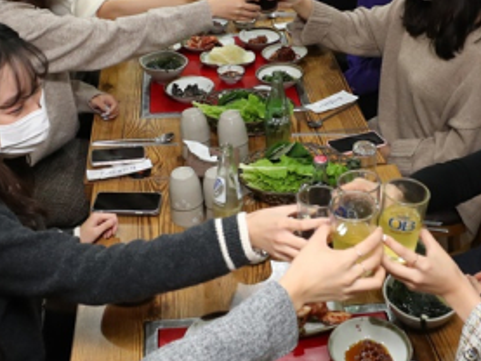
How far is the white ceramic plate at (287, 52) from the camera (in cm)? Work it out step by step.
Endpoints: (261, 52), (307, 53)
Real span ≈ 18.3 cm
Span in pixels = sqrt((307 - 261)^2 + (53 - 52)^2) = 46 px
Focal length ≈ 700 px
Depth = focal length * real span / span in pixels = 700 * 18.3 / 46 = 278.5 cm
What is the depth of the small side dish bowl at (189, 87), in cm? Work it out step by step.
Endpoints: (164, 89), (214, 89)
Real span ≈ 17.7 cm
Span in pixels = 214 - 164 = 50 px
Depth = focal length * real span / span in pixels = 700 * 17.7 / 50 = 247.8 cm
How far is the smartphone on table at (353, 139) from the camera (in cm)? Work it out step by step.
Endpoints: (331, 147), (380, 137)
Real span ≈ 15.7 cm
Span in pixels = sqrt((380 - 331)^2 + (147 - 137)^2) = 50 px
Depth = focal length * real span / span in pixels = 700 * 15.7 / 50 = 219.8 cm
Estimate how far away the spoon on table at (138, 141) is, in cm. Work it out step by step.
Endpoints: (91, 143), (175, 138)
Real span ≈ 26.2 cm
Span in pixels = sqrt((175 - 91)^2 + (143 - 138)^2) = 84 px
Depth = focal length * real span / span in pixels = 700 * 26.2 / 84 = 218.3 cm
